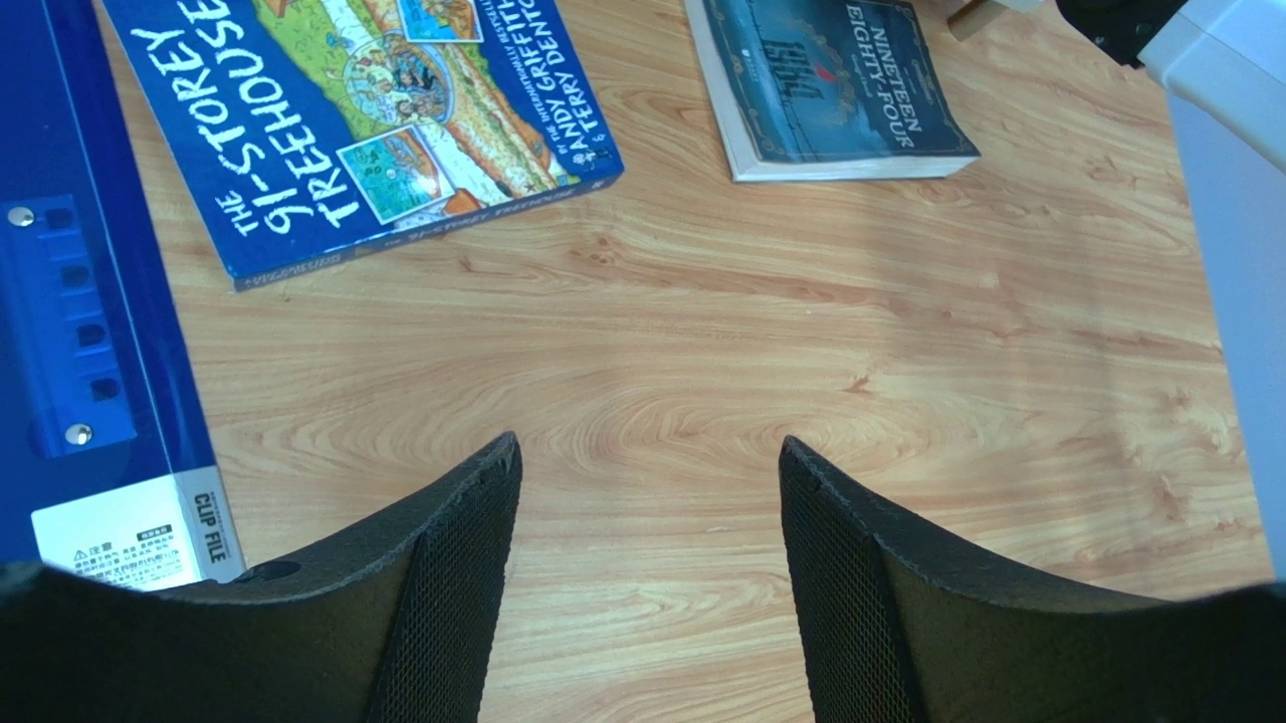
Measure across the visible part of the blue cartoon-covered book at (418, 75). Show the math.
Actual size ≈ 19.6 cm
Edge pixels: (170, 146), (567, 33)
Size in the image = √((567 - 170)² + (146 - 33)²) = 413 px
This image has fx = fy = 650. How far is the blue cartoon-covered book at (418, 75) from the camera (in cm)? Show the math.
Depth = focal length · actual size / size in the image = 650 · 19.6 / 413 = 30.8 cm
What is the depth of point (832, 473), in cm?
11.9
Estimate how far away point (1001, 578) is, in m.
0.07
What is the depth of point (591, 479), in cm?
33.8
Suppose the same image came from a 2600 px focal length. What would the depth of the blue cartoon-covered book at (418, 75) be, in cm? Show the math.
Depth = focal length · actual size / size in the image = 2600 · 19.6 / 413 = 123.4 cm
